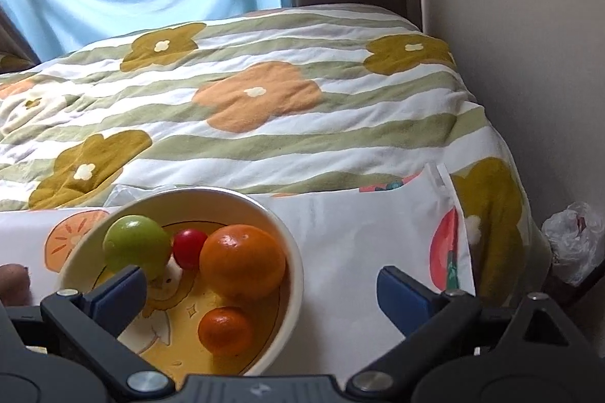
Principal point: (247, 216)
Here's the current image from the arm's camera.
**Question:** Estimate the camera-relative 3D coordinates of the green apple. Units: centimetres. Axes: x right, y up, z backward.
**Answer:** (-9.6, -4.8, -28.7)

